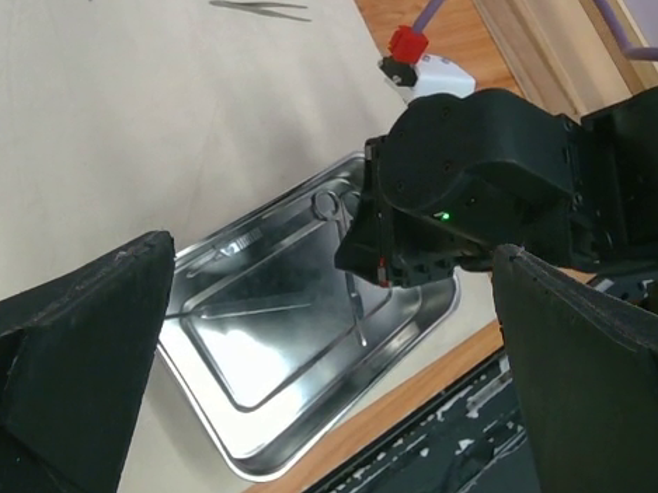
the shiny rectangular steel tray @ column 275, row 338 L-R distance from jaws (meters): 0.05 to the left
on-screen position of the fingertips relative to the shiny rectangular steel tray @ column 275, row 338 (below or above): above
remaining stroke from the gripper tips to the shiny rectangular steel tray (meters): 0.10
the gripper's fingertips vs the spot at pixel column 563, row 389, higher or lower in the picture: higher
